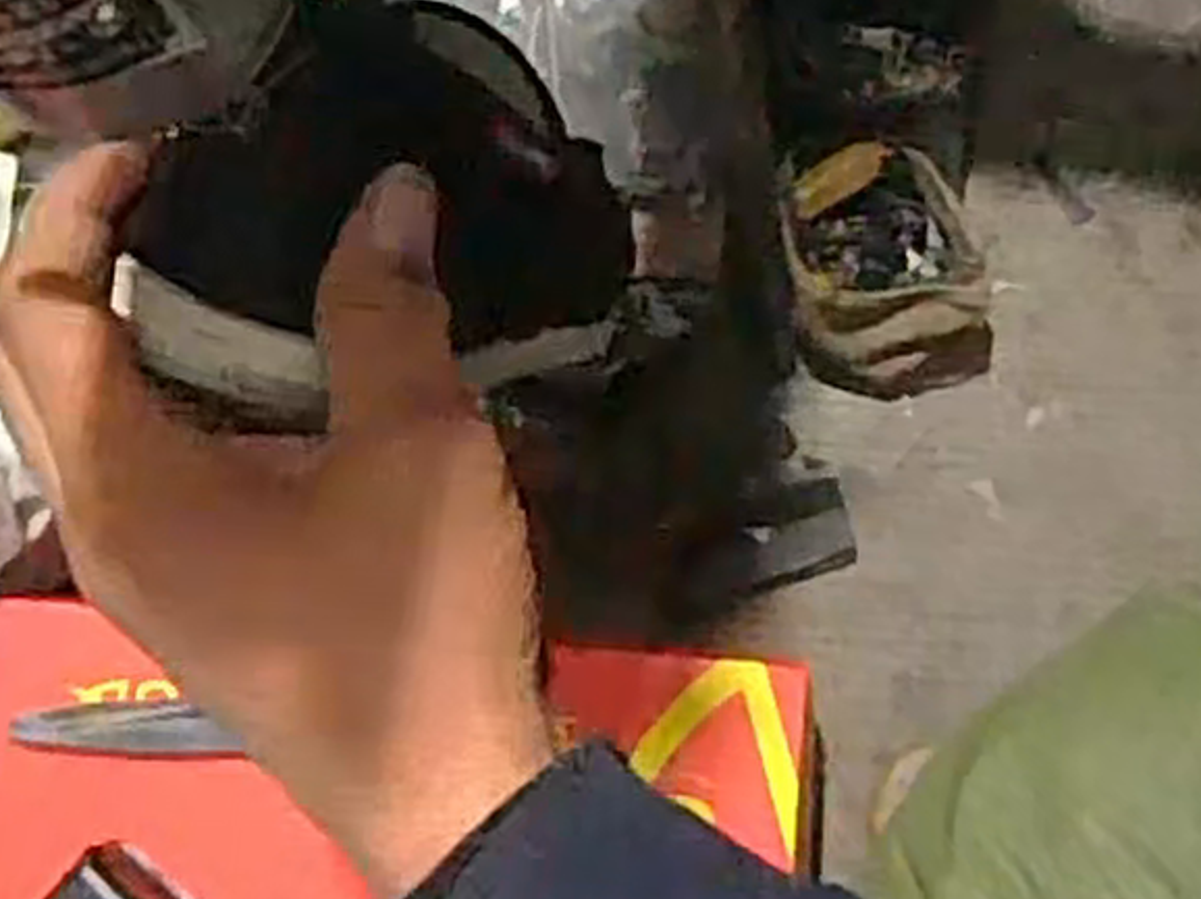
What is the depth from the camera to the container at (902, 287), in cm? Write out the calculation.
Edge pixels: (889, 142), (889, 401)
Physical size across the view ≈ 12.3 cm
Size in the image = 401 - 142 = 259 px
Focal length ≈ 1570 px
Distance = focal length · physical size / size in the image = 1570 · 12.3 / 259 = 74.6 cm
